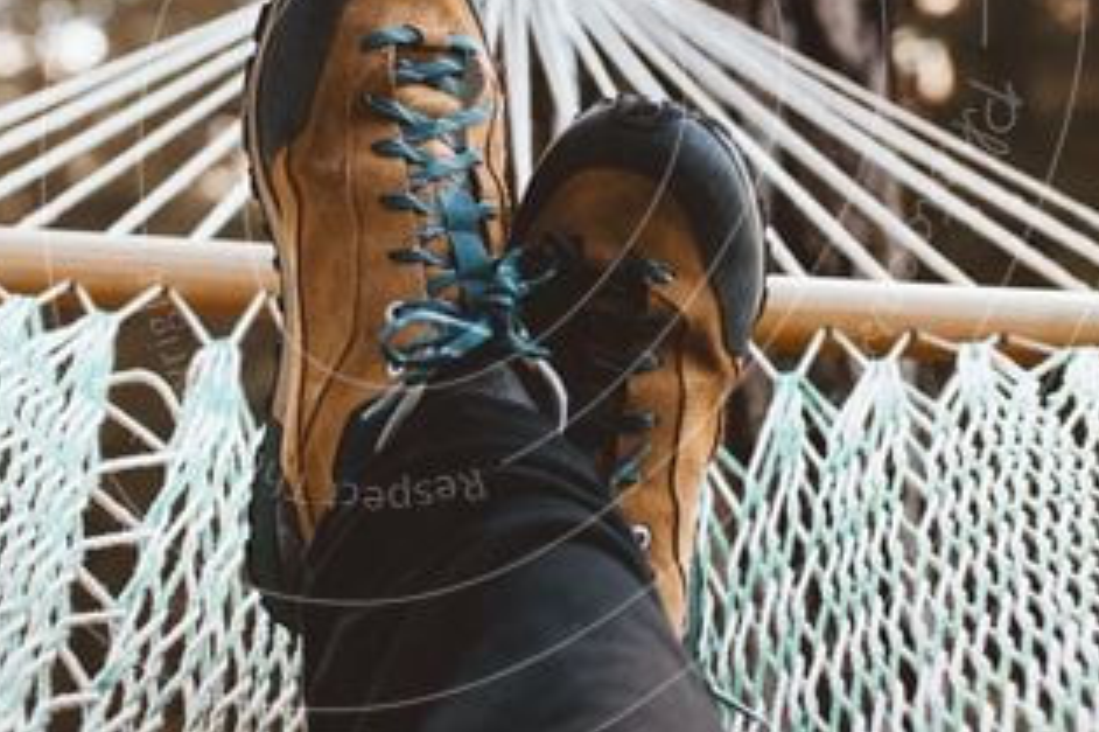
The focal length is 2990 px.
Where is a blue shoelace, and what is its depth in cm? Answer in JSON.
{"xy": [446, 211], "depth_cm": 125.0}
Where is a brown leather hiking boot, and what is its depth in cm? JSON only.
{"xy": [372, 201], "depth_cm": 124.2}
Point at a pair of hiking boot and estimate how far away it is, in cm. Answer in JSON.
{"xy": [477, 257], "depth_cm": 124.2}
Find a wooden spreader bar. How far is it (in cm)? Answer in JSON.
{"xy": [785, 295], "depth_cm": 125.2}
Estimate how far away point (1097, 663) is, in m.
1.165
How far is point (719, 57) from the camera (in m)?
1.355
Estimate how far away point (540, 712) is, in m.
0.970
